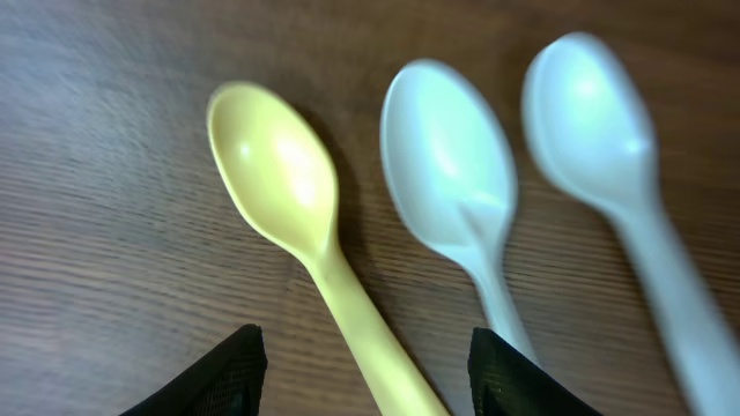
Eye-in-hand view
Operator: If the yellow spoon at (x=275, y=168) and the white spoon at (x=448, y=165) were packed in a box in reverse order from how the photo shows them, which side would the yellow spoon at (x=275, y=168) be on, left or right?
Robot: right
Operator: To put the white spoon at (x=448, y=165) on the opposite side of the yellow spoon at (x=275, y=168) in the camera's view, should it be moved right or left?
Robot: left
